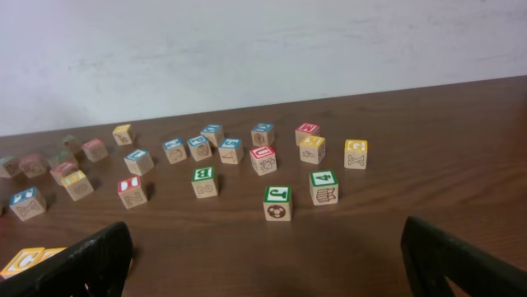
<question>Please report the distance between the lens and the yellow block at column 356, row 145. Measure in mm.</question>
<answer>It's roughly 377 millimetres from the lens.</answer>
<question>What lateral offset separates the yellow block at column 356, row 145 from the gripper's fingertips? Measure in mm.</question>
<answer>About 133 millimetres to the right, I think.</answer>
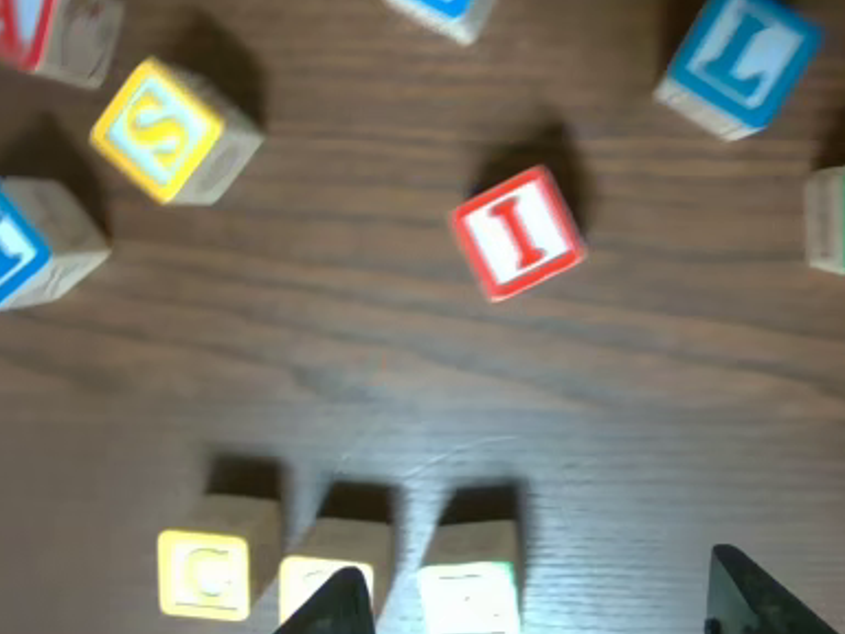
<question>Please report the distance between the lens and the yellow block at column 159, row 128. Measure in mm.</question>
<answer>It's roughly 204 millimetres from the lens.</answer>
<question>What lateral offset separates the red-edged block at column 514, row 227 from the gripper's fingertips? Measure in mm.</question>
<answer>About 2 millimetres to the left, I think.</answer>
